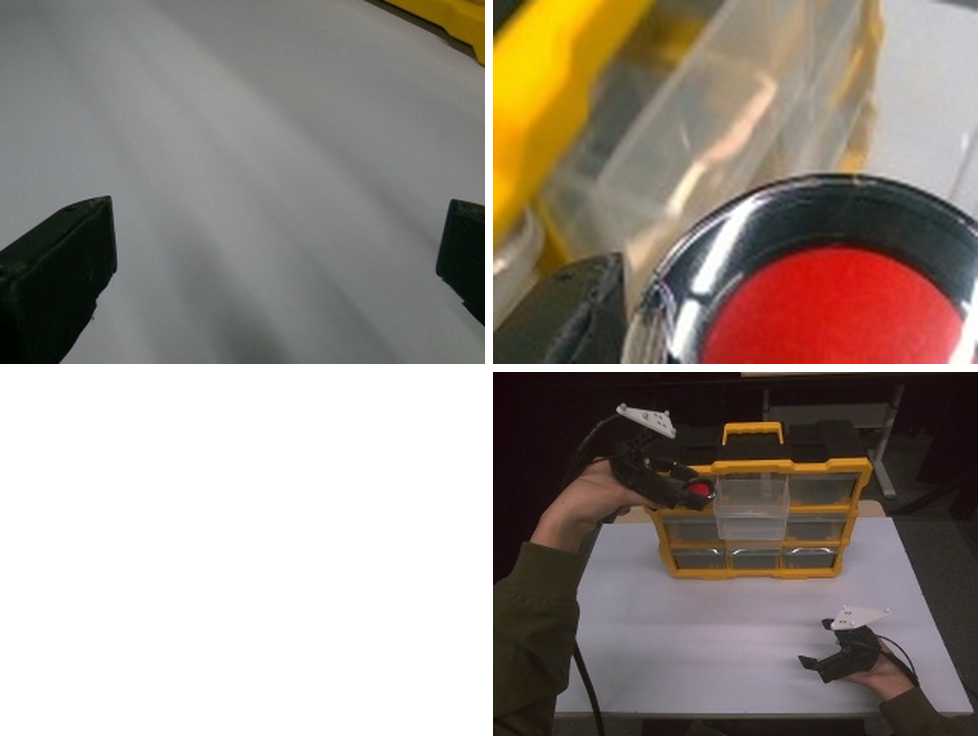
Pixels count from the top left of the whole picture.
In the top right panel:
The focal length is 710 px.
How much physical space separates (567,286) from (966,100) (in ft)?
1.61

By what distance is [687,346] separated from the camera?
0.272ft

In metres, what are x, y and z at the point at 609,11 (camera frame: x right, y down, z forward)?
(-0.027, -0.036, 0.159)

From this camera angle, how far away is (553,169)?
0.495 ft

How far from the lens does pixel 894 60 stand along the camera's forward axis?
0.56m

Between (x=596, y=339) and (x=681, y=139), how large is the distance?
12.1 cm

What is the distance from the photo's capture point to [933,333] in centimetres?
8.2

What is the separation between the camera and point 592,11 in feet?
0.51

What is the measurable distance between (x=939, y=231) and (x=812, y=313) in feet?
0.06

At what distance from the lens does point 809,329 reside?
83 millimetres

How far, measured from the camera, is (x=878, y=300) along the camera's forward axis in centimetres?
8.4

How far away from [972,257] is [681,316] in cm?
3.6

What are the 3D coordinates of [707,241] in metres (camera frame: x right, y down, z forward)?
(-0.003, 0.007, 0.088)

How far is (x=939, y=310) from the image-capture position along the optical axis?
8.3 cm

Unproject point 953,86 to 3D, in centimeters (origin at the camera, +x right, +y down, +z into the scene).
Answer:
(16.6, -7.1, 54.2)

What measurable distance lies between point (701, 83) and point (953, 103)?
14.86 inches

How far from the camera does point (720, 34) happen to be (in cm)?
19.5
